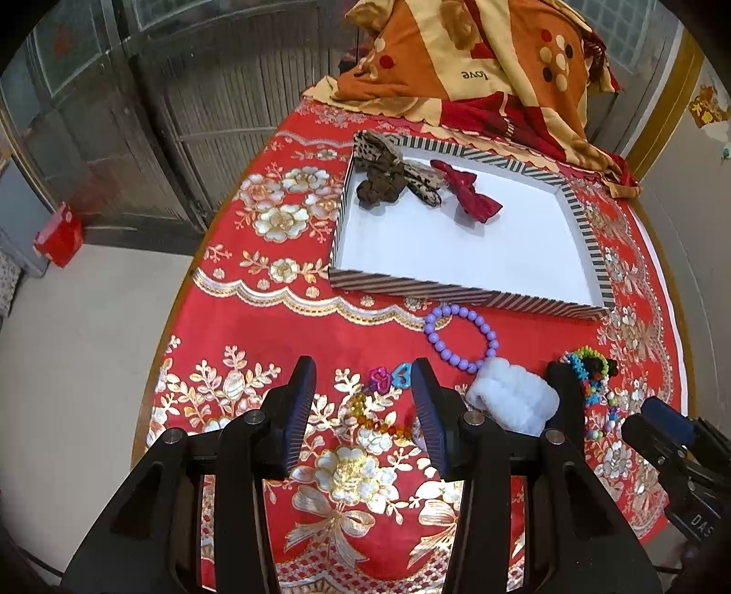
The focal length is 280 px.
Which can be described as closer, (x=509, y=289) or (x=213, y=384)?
(x=213, y=384)

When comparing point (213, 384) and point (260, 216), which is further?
point (260, 216)

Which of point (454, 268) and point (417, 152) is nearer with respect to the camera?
point (454, 268)

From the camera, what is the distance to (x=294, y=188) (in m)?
0.326

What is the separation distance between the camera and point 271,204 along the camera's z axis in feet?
1.026

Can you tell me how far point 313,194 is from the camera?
1.058 ft

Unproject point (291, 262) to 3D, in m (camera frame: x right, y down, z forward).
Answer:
(-0.072, -0.037, 0.279)

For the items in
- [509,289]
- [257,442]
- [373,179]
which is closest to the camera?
[257,442]

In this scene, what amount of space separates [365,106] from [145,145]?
3.066 ft

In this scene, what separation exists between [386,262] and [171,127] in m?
1.064

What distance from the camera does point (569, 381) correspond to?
0.207 metres

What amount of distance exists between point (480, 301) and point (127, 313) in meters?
1.611

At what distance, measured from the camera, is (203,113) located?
705 mm

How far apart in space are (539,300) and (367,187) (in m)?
0.219

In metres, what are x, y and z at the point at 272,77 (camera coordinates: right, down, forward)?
(-0.260, -0.644, 0.601)

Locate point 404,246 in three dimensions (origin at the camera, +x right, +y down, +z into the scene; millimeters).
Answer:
(44, -55, 289)

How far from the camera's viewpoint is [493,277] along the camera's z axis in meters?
0.279

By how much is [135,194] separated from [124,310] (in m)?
0.616

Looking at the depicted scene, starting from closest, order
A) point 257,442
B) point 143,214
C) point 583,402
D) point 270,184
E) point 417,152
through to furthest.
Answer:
point 257,442, point 583,402, point 270,184, point 417,152, point 143,214

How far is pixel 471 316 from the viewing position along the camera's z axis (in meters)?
0.251

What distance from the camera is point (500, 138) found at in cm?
41.8

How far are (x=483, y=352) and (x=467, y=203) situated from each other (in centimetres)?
15.8

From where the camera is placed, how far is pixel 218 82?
1.965ft
